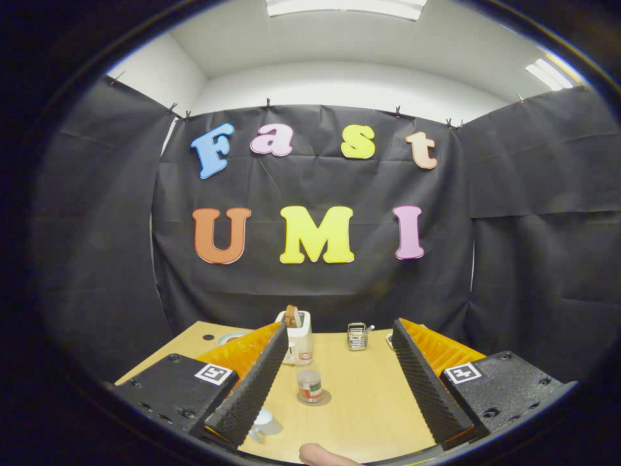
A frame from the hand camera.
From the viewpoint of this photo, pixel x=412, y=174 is 102 centimetres away.
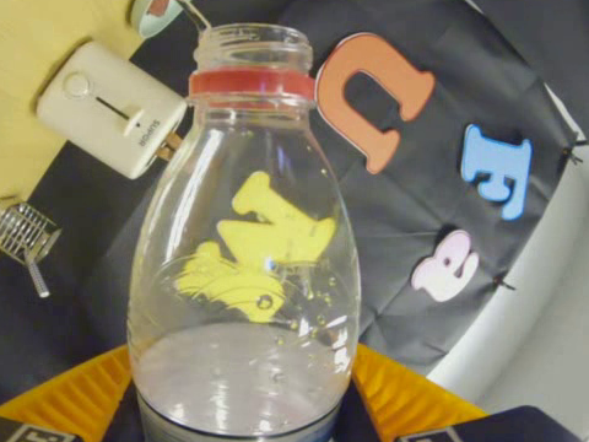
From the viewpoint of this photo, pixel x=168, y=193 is 9 centimetres away.
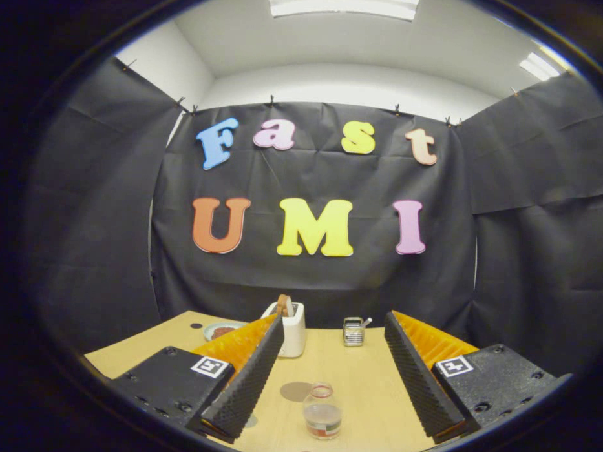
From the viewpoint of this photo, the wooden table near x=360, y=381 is 37 centimetres away.
